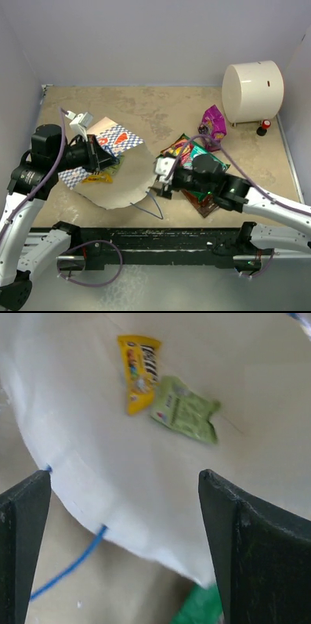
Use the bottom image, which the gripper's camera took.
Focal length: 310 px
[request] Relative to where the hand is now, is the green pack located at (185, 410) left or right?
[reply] Right.
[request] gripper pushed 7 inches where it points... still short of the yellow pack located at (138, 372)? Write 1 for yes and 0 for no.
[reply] 1
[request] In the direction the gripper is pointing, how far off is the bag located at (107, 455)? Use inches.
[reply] About 5.7 inches.
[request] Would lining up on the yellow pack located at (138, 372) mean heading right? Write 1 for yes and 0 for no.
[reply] 1
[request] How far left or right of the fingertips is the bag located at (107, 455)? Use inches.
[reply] 0.9 inches left.
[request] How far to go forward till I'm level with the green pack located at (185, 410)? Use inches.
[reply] About 8.9 inches.
